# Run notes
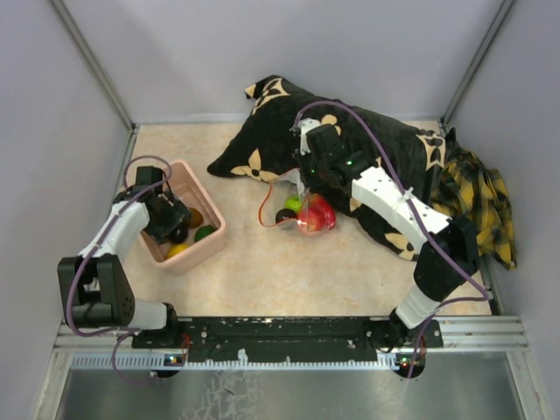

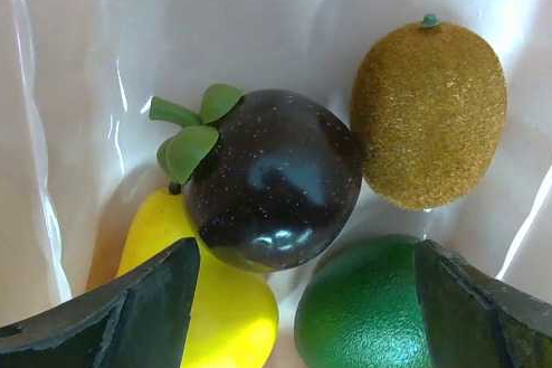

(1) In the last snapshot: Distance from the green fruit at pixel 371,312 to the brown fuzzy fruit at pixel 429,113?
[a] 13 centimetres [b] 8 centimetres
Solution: b
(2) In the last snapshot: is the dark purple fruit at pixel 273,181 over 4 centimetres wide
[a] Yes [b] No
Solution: a
